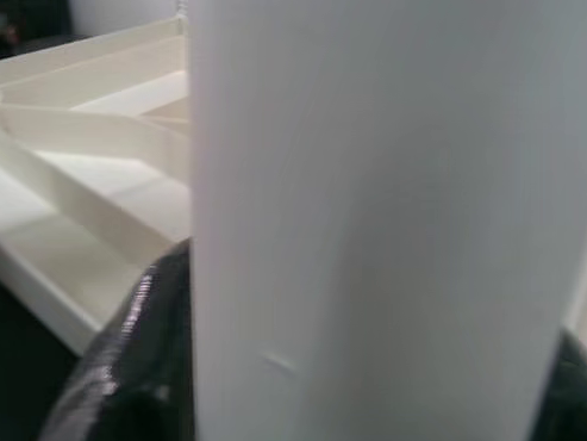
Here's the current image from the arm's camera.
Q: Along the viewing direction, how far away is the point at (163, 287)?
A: ~65 mm.
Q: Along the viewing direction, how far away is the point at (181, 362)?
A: ~59 mm.
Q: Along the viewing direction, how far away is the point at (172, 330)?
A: ~61 mm.
